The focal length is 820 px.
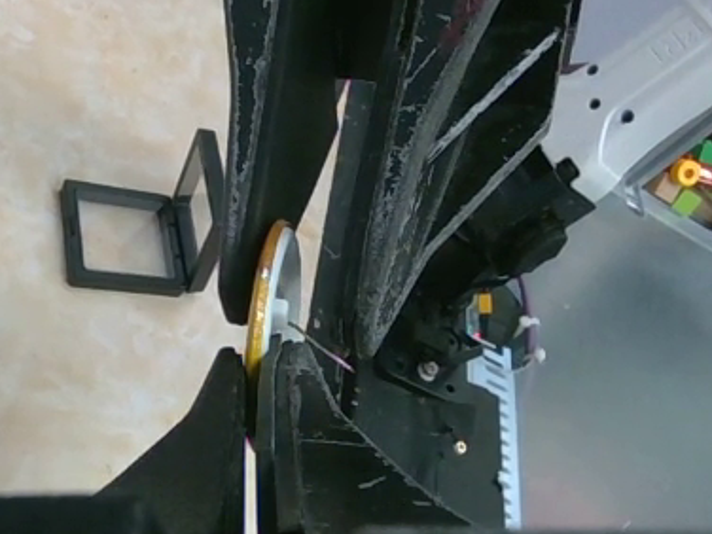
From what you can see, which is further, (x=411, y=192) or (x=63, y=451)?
(x=63, y=451)

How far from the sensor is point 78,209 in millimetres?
471

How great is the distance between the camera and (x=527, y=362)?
2.048 feet

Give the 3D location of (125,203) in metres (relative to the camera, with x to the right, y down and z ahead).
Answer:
(-0.142, -0.039, 0.492)

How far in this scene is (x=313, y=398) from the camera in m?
0.12

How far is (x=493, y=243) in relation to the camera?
0.52 metres

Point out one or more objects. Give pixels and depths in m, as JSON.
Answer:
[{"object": "brooch", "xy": [269, 300], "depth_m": 0.142}]

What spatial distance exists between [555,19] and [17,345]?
329mm

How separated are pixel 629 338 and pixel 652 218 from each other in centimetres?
20.4

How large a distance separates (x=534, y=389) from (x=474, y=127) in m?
0.47

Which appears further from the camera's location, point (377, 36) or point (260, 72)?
point (377, 36)

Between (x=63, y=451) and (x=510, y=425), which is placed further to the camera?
(x=510, y=425)

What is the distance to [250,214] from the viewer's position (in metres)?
0.15

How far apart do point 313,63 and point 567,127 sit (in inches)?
13.99

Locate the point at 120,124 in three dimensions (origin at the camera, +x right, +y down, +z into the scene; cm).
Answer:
(-15.7, -9.5, 53.0)

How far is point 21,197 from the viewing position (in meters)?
0.45

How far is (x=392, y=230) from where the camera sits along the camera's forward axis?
14.3cm

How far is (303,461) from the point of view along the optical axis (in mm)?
91
